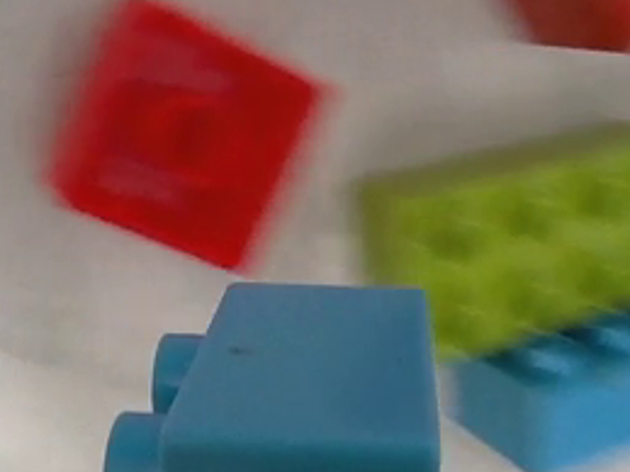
- Listing them right to left as the camera sees them, which should I name first, the green block seen at (x=541, y=237) or the red block seen at (x=183, y=127)?
- the green block
- To hide the green block seen at (x=541, y=237), which half of the photo should you cover, the right or left?
- right
- Supposing the image were spun a quarter turn four times, would the red block seen at (x=183, y=127) lie to the right or left of the blue brick seen at (x=567, y=400)?
- left
